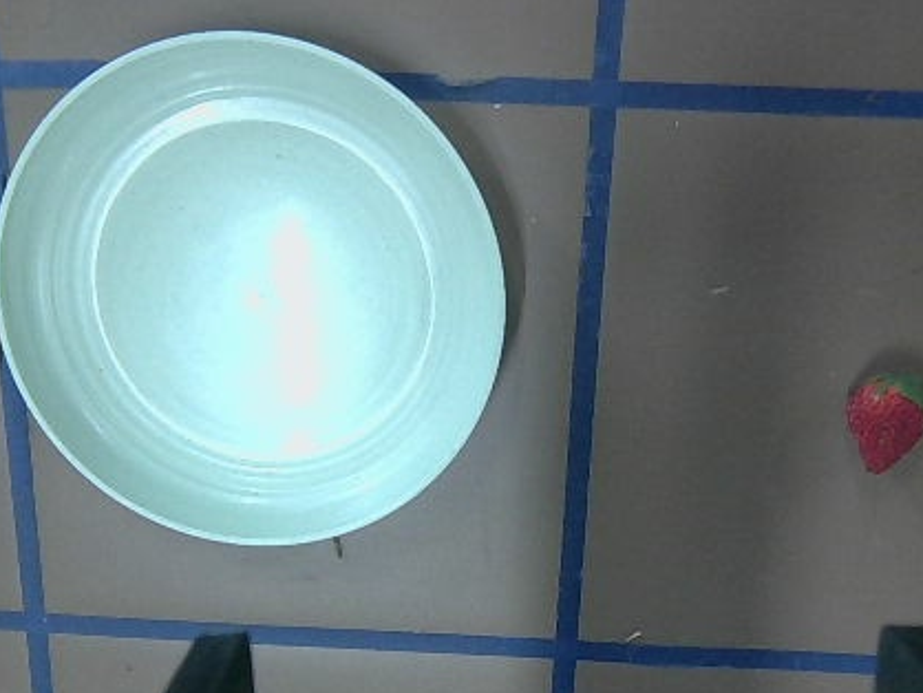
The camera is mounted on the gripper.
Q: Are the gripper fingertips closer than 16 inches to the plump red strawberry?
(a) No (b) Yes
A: b
